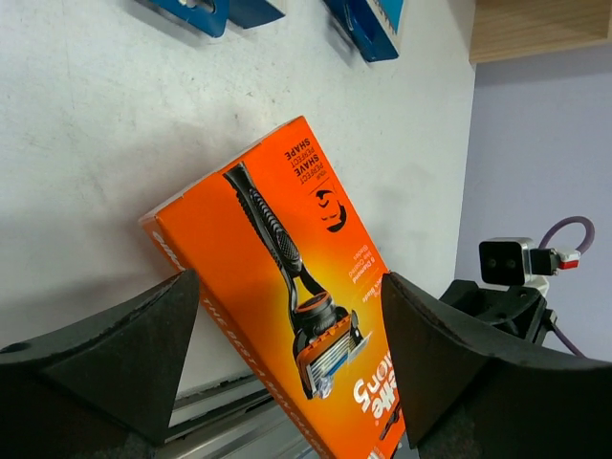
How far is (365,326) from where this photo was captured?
215 millimetres

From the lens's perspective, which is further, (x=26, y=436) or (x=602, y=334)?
(x=602, y=334)

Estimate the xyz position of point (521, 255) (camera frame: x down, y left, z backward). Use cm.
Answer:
(1.9, -18.8, -32.2)

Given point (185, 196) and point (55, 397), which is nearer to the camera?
point (55, 397)

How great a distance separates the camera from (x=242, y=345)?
16.6cm

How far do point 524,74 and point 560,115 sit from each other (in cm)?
11.1

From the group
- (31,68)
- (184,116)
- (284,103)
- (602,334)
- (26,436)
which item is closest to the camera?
(26,436)

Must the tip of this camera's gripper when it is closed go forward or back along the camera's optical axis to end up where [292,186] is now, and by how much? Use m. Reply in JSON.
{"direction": "forward", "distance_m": 0.037}

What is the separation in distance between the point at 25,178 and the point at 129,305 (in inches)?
3.58

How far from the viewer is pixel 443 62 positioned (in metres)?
0.569

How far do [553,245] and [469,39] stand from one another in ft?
1.344

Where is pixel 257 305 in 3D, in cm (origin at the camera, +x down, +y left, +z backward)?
(3.1, 2.0, -16.4)

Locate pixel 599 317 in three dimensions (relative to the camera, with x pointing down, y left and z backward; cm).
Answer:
(14.9, -52.1, -65.7)

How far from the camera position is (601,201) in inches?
26.00

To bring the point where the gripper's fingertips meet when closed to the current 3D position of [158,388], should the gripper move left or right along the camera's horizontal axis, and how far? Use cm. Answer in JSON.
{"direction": "left", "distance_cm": 3.7}

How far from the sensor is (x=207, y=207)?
0.155 m

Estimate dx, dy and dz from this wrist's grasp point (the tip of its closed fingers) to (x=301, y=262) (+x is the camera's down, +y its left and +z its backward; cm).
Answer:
(-0.3, -0.4, -3.5)

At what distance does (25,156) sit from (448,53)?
603 mm

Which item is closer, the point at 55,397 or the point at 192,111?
the point at 55,397

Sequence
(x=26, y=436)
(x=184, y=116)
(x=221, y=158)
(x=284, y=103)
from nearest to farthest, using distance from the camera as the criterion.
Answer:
(x=26, y=436) → (x=184, y=116) → (x=221, y=158) → (x=284, y=103)

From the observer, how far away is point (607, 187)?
65.6cm

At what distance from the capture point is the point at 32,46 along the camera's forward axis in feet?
0.489

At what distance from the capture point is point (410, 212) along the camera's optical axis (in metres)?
0.514

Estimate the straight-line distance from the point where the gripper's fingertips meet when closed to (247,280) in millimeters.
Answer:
23

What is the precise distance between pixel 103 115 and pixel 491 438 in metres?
0.190

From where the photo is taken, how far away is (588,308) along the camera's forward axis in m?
0.665

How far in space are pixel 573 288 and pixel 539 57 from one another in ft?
1.460
